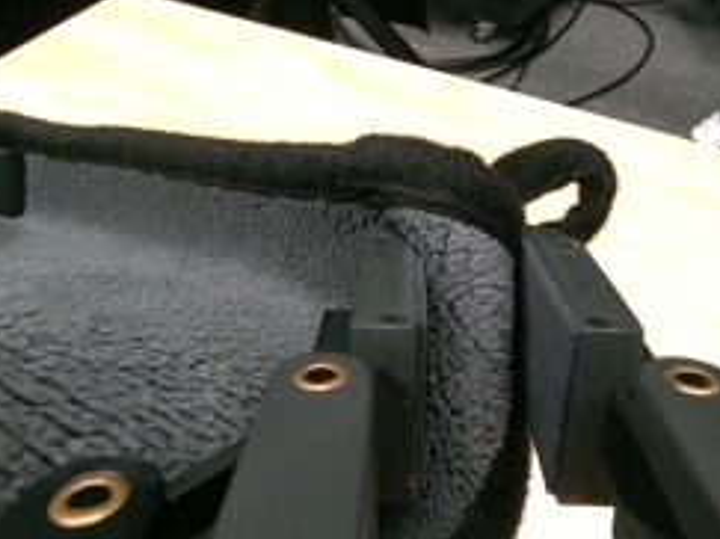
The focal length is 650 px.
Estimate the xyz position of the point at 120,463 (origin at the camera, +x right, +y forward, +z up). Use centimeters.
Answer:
(-2.2, 6.3, -1.8)

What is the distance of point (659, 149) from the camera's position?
29.5cm

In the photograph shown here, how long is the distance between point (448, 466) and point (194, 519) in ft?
0.113

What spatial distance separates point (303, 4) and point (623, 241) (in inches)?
47.68

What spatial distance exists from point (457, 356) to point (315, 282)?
34 mm

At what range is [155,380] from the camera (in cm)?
8.6

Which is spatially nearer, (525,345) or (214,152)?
(525,345)

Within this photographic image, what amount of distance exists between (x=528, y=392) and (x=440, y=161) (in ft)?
0.115

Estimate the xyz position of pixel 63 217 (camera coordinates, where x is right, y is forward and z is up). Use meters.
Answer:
(-0.075, 0.170, 0.013)

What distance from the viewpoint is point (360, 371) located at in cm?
7.1

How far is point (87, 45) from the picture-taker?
47.8cm

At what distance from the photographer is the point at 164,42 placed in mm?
461

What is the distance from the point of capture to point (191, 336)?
94mm

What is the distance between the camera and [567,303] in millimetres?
76

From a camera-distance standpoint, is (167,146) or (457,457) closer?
(457,457)

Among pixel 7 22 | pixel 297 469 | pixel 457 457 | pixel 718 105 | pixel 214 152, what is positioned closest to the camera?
pixel 297 469

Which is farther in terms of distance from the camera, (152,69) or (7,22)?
(7,22)

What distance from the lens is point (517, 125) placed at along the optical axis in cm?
32.8

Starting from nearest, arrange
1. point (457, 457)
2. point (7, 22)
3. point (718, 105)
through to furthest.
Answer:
point (457, 457)
point (7, 22)
point (718, 105)

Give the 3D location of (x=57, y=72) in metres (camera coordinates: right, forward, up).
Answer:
(-0.207, 0.459, 0.136)

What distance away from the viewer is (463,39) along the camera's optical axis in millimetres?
1569

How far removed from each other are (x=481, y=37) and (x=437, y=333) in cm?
156.9

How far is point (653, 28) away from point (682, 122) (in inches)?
14.89
